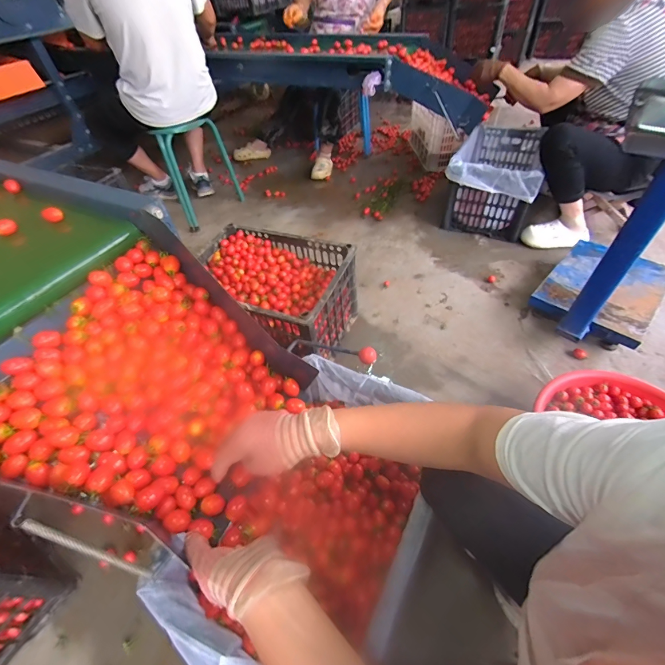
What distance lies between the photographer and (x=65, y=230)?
601 millimetres

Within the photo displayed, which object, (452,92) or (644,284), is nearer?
(644,284)

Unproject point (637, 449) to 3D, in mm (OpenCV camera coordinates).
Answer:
(196, 75, 212)

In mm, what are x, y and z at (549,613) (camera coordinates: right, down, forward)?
(162, 210, 247)

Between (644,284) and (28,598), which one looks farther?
(644,284)

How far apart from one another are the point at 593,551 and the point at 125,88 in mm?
1759

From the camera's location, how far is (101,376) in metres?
0.483

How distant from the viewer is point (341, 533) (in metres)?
0.548

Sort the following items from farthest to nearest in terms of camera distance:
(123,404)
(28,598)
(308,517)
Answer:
(28,598)
(308,517)
(123,404)

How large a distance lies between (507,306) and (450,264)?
277mm

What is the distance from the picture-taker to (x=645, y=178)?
1.247 metres

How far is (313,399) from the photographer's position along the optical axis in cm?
78.1

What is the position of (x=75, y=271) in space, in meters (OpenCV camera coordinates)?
(-0.402, -0.095, 0.517)

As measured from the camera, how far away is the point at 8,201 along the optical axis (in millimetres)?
710

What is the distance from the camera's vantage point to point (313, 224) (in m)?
1.583

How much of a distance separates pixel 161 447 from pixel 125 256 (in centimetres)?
32.1

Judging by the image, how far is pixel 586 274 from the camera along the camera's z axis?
3.613ft

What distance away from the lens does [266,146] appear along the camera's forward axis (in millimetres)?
2161

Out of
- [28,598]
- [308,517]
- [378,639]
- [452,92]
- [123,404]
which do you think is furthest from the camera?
[452,92]

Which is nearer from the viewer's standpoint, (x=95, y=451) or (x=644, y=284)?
(x=95, y=451)

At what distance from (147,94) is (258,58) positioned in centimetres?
46.8

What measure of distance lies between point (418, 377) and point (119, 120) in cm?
177.7

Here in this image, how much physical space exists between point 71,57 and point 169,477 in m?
2.396
